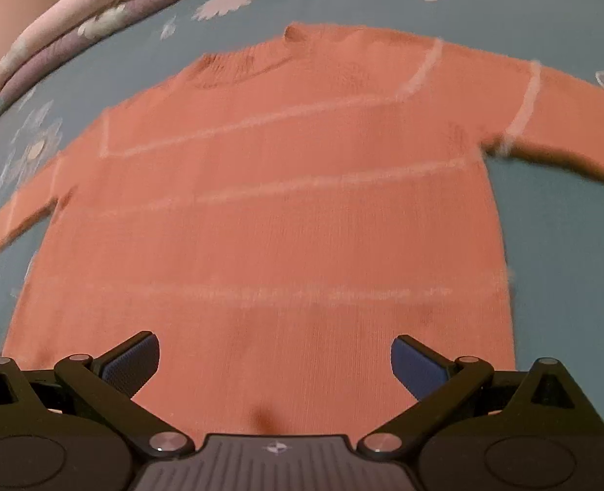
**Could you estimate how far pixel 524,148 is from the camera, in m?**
0.222

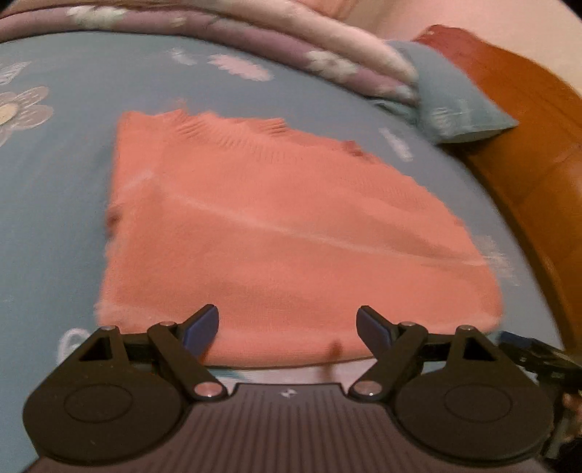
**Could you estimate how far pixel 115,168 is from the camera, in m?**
0.184

